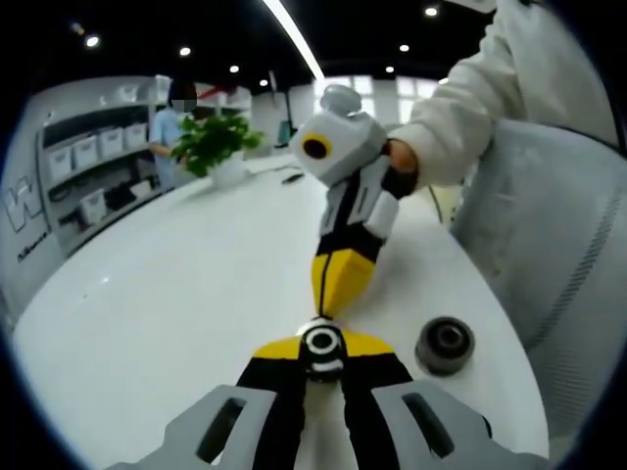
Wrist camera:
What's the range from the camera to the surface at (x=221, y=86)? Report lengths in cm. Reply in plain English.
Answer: The camera is separated from the surface at (x=221, y=86) by 297 centimetres.
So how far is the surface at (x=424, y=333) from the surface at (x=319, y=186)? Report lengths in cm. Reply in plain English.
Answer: The surface at (x=424, y=333) and the surface at (x=319, y=186) sit about 47 centimetres from each other.
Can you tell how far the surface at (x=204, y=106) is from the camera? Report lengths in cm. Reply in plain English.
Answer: The camera depth at the surface at (x=204, y=106) is 237 centimetres.
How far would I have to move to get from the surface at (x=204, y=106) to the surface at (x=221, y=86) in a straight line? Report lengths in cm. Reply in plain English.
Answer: The straight-line distance between the surface at (x=204, y=106) and the surface at (x=221, y=86) is 116 centimetres.
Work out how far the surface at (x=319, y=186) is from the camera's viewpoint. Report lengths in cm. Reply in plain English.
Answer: The image puts the surface at (x=319, y=186) at a depth of 53 centimetres.
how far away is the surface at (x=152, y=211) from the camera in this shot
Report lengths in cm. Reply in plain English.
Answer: The range from the camera to the surface at (x=152, y=211) is 62 centimetres.
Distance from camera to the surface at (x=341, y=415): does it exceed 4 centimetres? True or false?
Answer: True.
